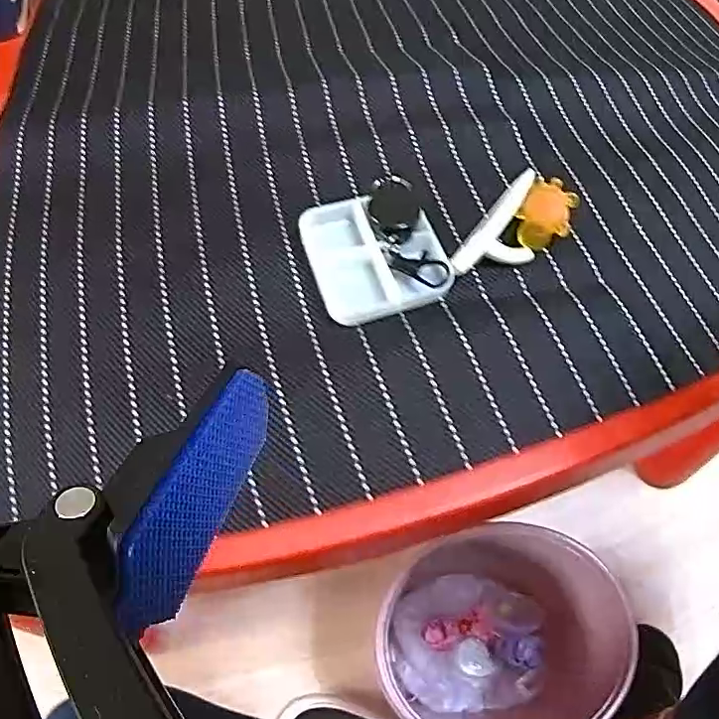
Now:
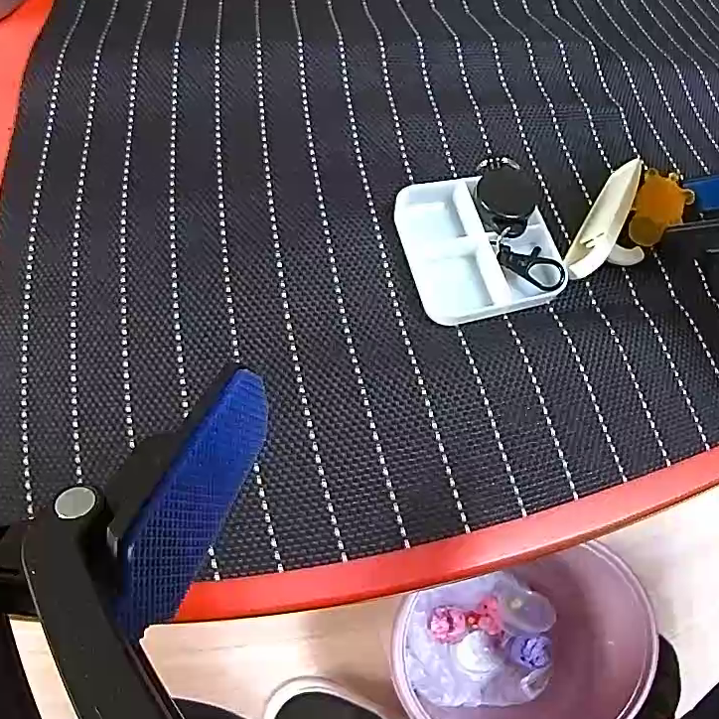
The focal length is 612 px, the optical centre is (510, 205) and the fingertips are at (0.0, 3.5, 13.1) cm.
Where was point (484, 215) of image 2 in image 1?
[375, 228]
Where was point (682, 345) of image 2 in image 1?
[571, 327]
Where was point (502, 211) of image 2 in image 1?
[391, 223]
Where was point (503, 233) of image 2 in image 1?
[391, 241]
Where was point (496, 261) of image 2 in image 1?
[386, 266]
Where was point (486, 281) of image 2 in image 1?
[382, 284]
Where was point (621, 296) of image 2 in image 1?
[510, 290]
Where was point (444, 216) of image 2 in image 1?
[343, 232]
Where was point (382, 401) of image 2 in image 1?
[295, 393]
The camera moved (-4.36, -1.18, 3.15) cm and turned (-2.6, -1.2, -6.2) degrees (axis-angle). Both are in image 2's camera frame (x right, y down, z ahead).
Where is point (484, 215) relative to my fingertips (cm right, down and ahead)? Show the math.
In image 1: (375, 228)
Lens distortion: small
With the camera's turn undone = (375, 228) rotated by (2.6, 1.2, 6.2) degrees = (388, 186)
Shift in x = 388 - 484 = -96 px
Pixels from centre = 388 - 510 = -122 px
Depth = (focal length · move right - pixels from centre · move ahead) / shift = (612 · (-4.36) - (-122) · 3.15) / (-96) = (-2668.32 - (-384.3)) / (-96) = -2284.02 / (-96) = 23.8 cm
Right of the camera = (x - centre x) · depth / focal length = (484 - 510) · 23.8 / 612 = -1.0 cm
Down from the camera = (y - centre y) · depth / focal length = (215 - 205) · 23.8 / 612 = 0.4 cm
Offset = (right, down, depth) - fingertips = (-1.0, 0.4, 23.8) - (0.0, 3.5, 13.1) = (-1.0, -3.1, 10.7) cm
Would closing now pinch that exact spot? no
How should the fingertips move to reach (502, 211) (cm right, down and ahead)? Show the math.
In image 1: (391, 223)
Lens distortion: small
With the camera's turn undone = (391, 223) rotated by (2.6, 1.2, 6.2) degrees = (404, 183)
Shift in x = 404 - 502 = -98 px
Pixels from centre = 404 - 510 = -106 px
Depth = (focal length · move right - pixels from centre · move ahead) / shift = (612 · (-4.36) - (-106) · 3.15) / (-98) = (-2668.32 - (-333.9)) / (-98) = -2334.42 / (-98) = 23.8 cm
Right of the camera = (x - centre x) · depth / focal length = (502 - 510) · 23.8 / 612 = -0.3 cm
Down from the camera = (y - centre y) · depth / focal length = (211 - 205) · 23.8 / 612 = 0.2 cm
Offset = (right, down, depth) - fingertips = (-0.3, 0.2, 23.8) - (0.0, 3.5, 13.1) = (-0.3, -3.3, 10.7) cm
Would closing now pinch that exact spot? no
